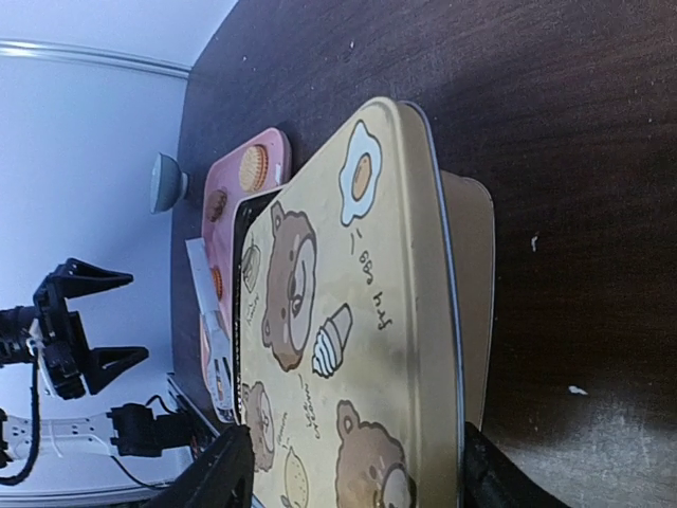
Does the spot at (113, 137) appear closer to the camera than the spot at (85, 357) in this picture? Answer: no
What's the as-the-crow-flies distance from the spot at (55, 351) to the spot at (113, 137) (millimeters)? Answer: 626 millimeters
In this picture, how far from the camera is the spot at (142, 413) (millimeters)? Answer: 487 millimeters
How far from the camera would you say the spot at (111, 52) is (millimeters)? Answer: 625 millimeters
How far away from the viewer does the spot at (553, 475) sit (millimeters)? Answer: 124 millimeters
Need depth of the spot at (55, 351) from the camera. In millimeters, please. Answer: 221 millimeters
